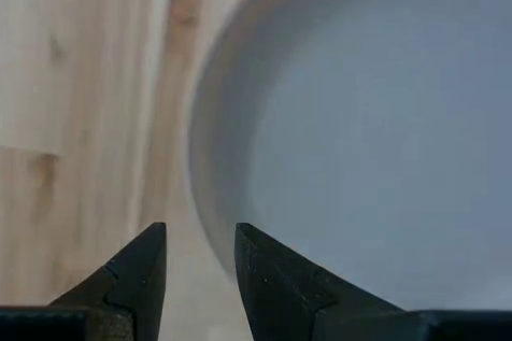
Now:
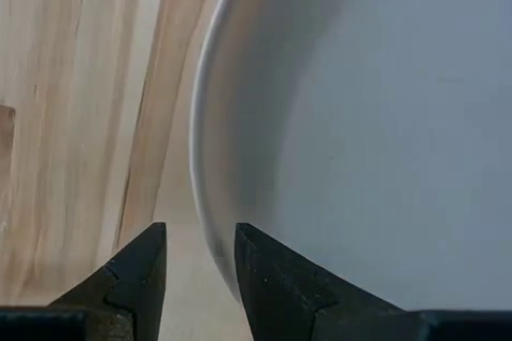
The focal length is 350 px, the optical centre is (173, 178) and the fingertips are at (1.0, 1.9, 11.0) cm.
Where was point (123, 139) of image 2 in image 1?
[137, 173]
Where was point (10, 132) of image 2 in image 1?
[54, 173]
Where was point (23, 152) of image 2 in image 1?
[65, 187]
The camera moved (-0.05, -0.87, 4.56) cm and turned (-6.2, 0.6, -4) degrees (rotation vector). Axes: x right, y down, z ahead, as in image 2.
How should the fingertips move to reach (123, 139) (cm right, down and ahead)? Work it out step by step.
Same point in image 1: (137, 173)
Lens distortion: small
With the camera's turn undone = (137, 173) rotated by (6.2, -0.6, 4) degrees = (135, 132)
Disparity in x = 135 − 123 = 12 px
Pixels from centre = 135 − 173 = -38 px
Depth = (focal length × move right − pixels from centre × move ahead) ÷ disparity = (350 × (-0.05) − (-38) × 4.56) ÷ 12 = (-17.5 − (-173.28)) ÷ 12 = 155.78 ÷ 12 = 13.0 cm
Right of the camera = (x − centre x) × depth ÷ focal length = (123 − 173) × 13.0 ÷ 350 = -1.9 cm
Down from the camera = (y − centre y) × depth ÷ focal length = (139 − 178) × 13.0 ÷ 350 = -1.4 cm
From the fingertips = (right, down, depth) − fingertips = (-1.9, -1.4, 13.0) − (1.0, 1.9, 11.0) = (-2.9, -3.3, 2.0) cm
Between the fingers? no
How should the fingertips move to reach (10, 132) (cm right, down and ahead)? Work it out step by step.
Same point in image 1: (54, 173)
Lens distortion: small
With the camera's turn undone = (54, 173) rotated by (6.2, -0.6, 4) degrees = (51, 126)
Disparity in x = 51 − 10 = 41 px
Pixels from centre = 51 − 173 = -122 px
Depth = (focal length × move right − pixels from centre × move ahead) ÷ disparity = (350 × (-0.05) − (-122) × 4.56) ÷ 41 = (-17.5 − (-556.32)) ÷ 41 = 538.82 ÷ 41 = 13.1 cm
Right of the camera = (x − centre x) × depth ÷ focal length = (10 − 173) × 13.1 ÷ 350 = -6.1 cm
Down from the camera = (y − centre y) × depth ÷ focal length = (132 − 178) × 13.1 ÷ 350 = -1.7 cm
From the fingertips = (right, down, depth) − fingertips = (-6.1, -1.7, 13.1) − (1.0, 1.9, 11.0) = (-7.1, -3.6, 2.1) cm
Between the fingers? no
